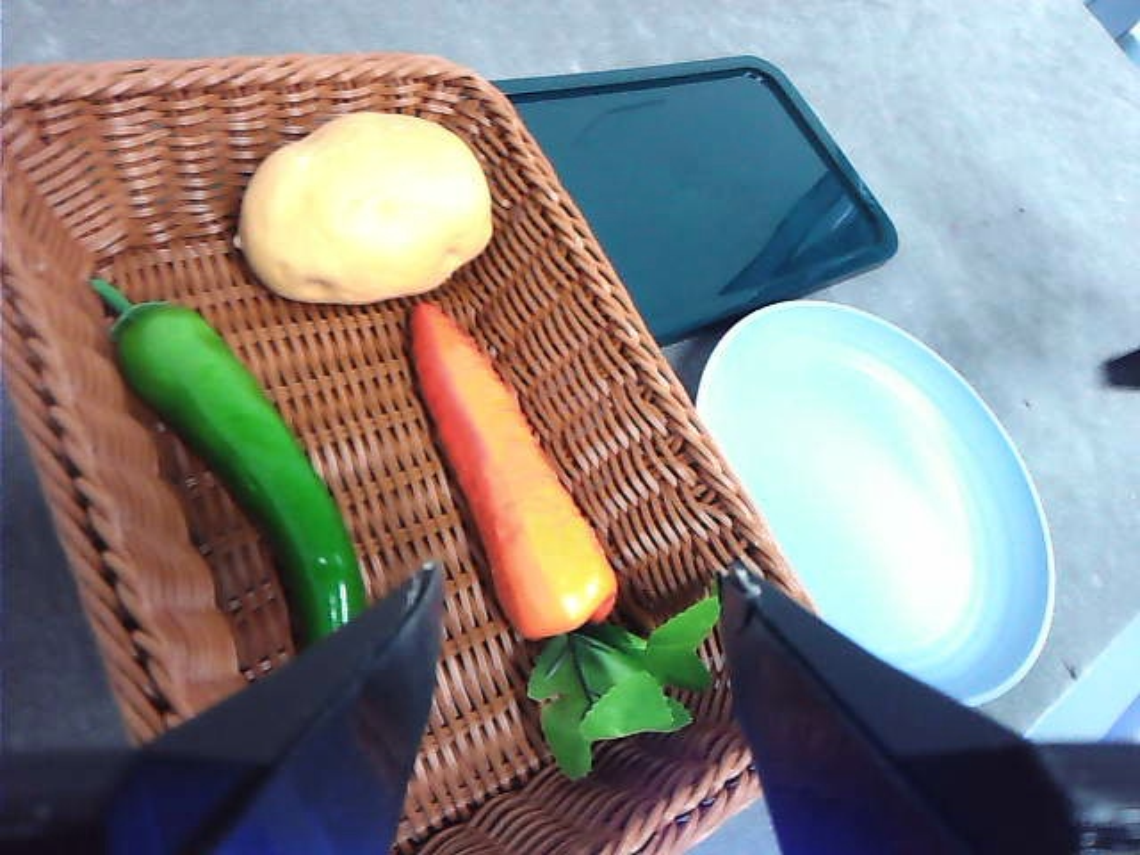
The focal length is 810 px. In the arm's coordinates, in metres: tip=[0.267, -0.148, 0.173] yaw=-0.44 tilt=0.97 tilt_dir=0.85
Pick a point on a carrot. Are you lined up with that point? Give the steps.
Carrot: pixel (512, 508)
Spot straight below the gripper: (404, 760)
Offset right in the picture ≈ 0.021 m
Offset up in the picture ≈ 0.073 m
Picture right, in the arm's axes = (cos(yaw), sin(yaw)) = (cos(-0.44), sin(-0.44)) = (0.905, -0.426)
Picture up, in the arm's axes = (-sin(yaw), cos(yaw)) = (0.426, 0.905)
Move = offset right × picture right + offset up × picture up = 0.021 × (0.905, -0.426) + 0.073 × (0.426, 0.905) = (0.050, 0.057) m
Goal = tip + move = (0.267, -0.148) + (0.050, 0.057) = (0.317, -0.091) m
Distance to move = √(0.050² + 0.057²) = 0.076 m
Lined up (within 0.02 m)? 0.076 ≥ 0.02, so no
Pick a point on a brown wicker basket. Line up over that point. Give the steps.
Brown wicker basket: pixel (132, 159)
Spot straight below the gripper: (404, 760)
Offset right in the picture ≈ -0.121 m
Offset up in the picture ≈ 0.183 m
Picture right, in the arm's axes = (cos(yaw), sin(yaw)) = (cos(-0.44), sin(-0.44)) = (0.905, -0.426)
Picture up, in the arm's axes = (-sin(yaw), cos(yaw)) = (0.426, 0.905)
Move = offset right × picture right + offset up × picture up = -0.121 × (0.905, -0.426) + 0.183 × (0.426, 0.905) = (-0.032, 0.217) m
Goal = tip + move = (0.267, -0.148) + (-0.032, 0.217) = (0.235, 0.069) m
Distance to move = √((-0.032)² + 0.217²) = 0.219 m
Lined up to begin with (within 0.02 m)? 0.219 ≥ 0.02, so no
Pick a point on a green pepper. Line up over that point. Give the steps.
Green pepper: pixel (175, 364)
Spot straight below the gripper: (404, 760)
Offset right in the picture ≈ -0.089 m
Offset up in the picture ≈ 0.103 m
Picture right, in the arm's axes = (cos(yaw), sin(yaw)) = (cos(-0.44), sin(-0.44)) = (0.905, -0.426)
Picture up, in the arm's axes = (-sin(yaw), cos(yaw)) = (0.426, 0.905)
Move = offset right × picture right + offset up × picture up = -0.089 × (0.905, -0.426) + 0.103 × (0.426, 0.905) = (-0.037, 0.131) m
Goal = tip + move = (0.267, -0.148) + (-0.037, 0.131) = (0.230, -0.017) m
Distance to move = √((-0.037)² + 0.131²) = 0.136 m
Lined up to begin with (within 0.02 m)? 0.136 ≥ 0.02, so no
